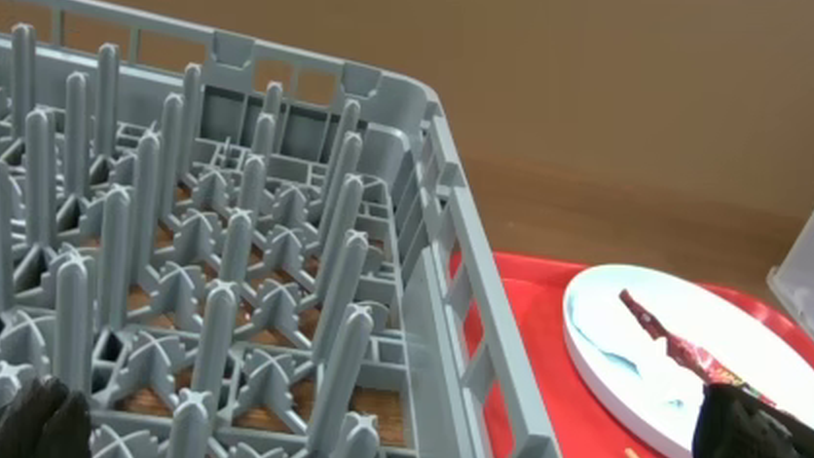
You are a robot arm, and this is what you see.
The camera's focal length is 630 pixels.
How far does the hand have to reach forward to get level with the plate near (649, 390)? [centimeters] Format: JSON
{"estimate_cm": 22.5}
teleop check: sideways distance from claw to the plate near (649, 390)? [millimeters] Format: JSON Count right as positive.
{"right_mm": 158}
